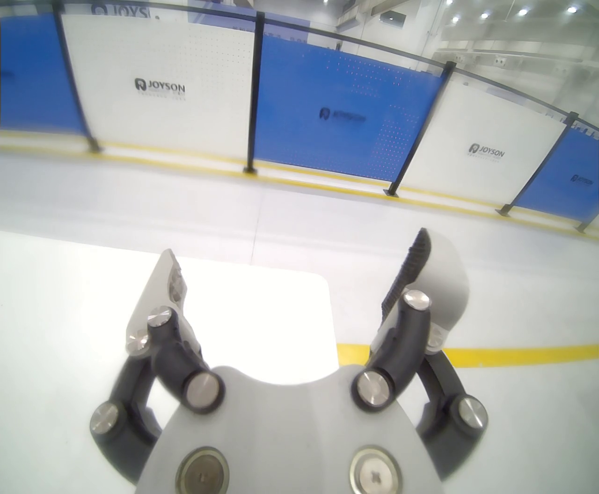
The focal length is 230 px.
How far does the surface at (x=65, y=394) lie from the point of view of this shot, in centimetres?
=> ~26.5 centimetres
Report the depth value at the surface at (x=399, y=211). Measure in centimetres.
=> ~200.1 centimetres
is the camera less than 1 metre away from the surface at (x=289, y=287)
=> yes
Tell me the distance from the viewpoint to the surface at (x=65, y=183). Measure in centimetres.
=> ~158.7 centimetres
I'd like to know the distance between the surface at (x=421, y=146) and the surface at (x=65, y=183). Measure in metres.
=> ~2.992 metres
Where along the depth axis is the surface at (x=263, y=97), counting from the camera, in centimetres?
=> ~177.3 centimetres
